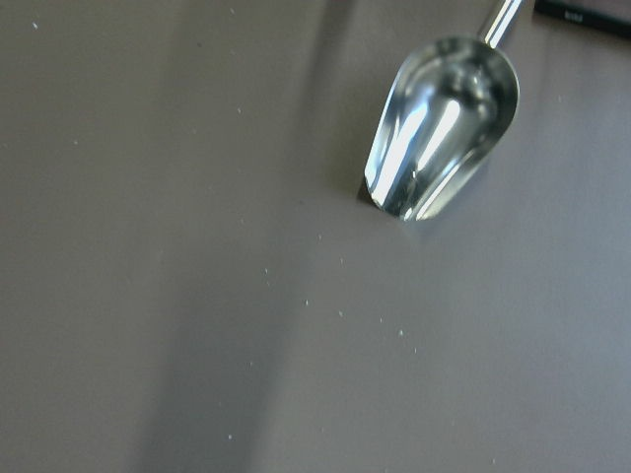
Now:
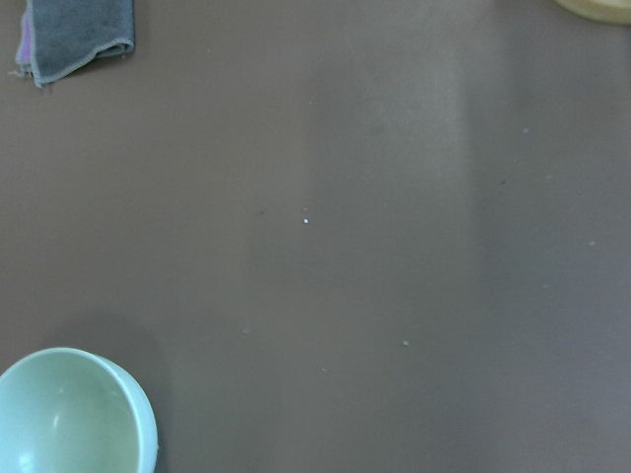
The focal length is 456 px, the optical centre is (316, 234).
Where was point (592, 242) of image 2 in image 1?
[239, 111]
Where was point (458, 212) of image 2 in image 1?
[156, 59]
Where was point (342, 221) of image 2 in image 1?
[65, 37]
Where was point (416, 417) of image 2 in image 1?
[62, 197]
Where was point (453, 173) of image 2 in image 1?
[165, 28]
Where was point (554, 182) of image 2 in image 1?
[234, 60]
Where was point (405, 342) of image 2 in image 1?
[76, 143]
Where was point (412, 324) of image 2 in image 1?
[86, 131]
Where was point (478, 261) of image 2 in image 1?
[154, 100]
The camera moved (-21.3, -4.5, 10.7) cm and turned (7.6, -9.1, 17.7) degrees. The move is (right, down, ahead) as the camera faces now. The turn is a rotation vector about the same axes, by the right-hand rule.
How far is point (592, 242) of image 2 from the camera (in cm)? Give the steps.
Same point in image 1: (239, 111)
Lens distortion: small
With the camera's turn undone = (239, 111) rotated by (-7.6, 9.1, -17.7) degrees = (289, 192)
Shift in x = 289 − 592 = -303 px
Pixels from centre = 289 − 316 = -27 px
Depth = (focal length × move right − pixels from centre × move ahead) ÷ shift = (456 × (-21.3) − (-27) × 10.7) ÷ (-303) = (-9712.8 − (-288.9)) ÷ (-303) = -9423.9 ÷ (-303) = 31.1 cm
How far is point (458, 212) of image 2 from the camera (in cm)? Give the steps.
Same point in image 1: (156, 59)
Lens distortion: small
With the camera's turn undone = (156, 59) rotated by (-7.6, 9.1, -17.7) degrees = (204, 172)
Shift in x = 204 − 458 = -254 px
Pixels from centre = 204 − 316 = -112 px
Depth = (focal length × move right − pixels from centre × move ahead) ÷ shift = (456 × (-21.3) − (-112) × 10.7) ÷ (-254) = (-9712.8 − (-1198.4)) ÷ (-254) = -8514.4 ÷ (-254) = 33.5 cm
